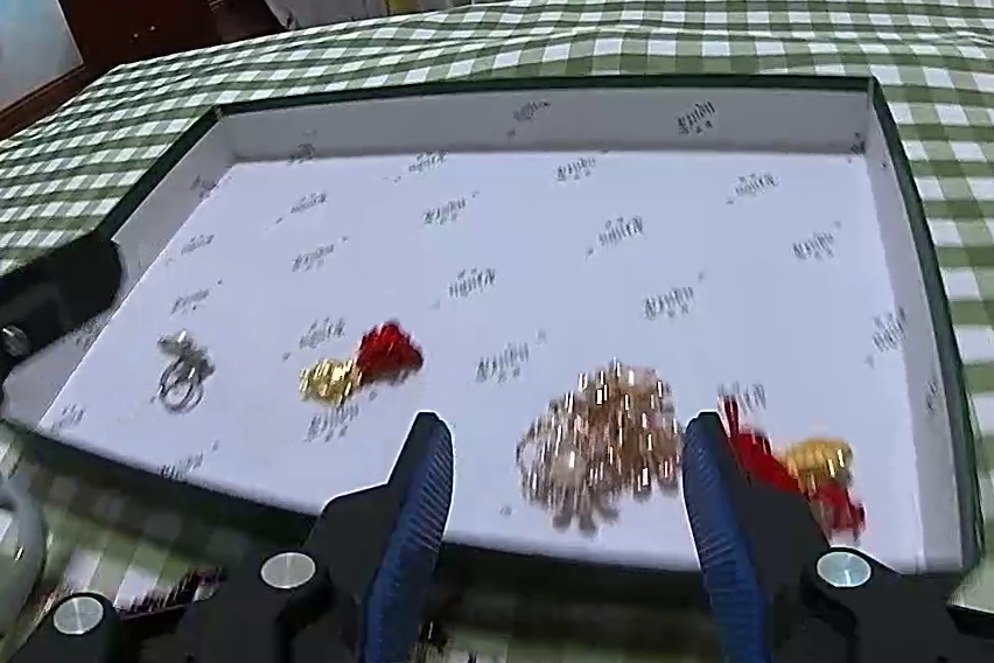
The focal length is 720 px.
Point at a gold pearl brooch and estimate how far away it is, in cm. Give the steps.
Pixel: (600, 440)
Opposite edges: (522, 488), (673, 405)
Size in pixels = √((673 - 522)² + (488 - 405)²) = 172 px
Actual size ≈ 4.9 cm
Depth = focal length · actual size / size in pixels = 720 · 4.9 / 172 = 20.5 cm
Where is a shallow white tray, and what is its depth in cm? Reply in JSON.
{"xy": [546, 117], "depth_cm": 31.4}
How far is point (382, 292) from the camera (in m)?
0.266
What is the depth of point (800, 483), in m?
0.171
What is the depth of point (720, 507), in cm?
9.4
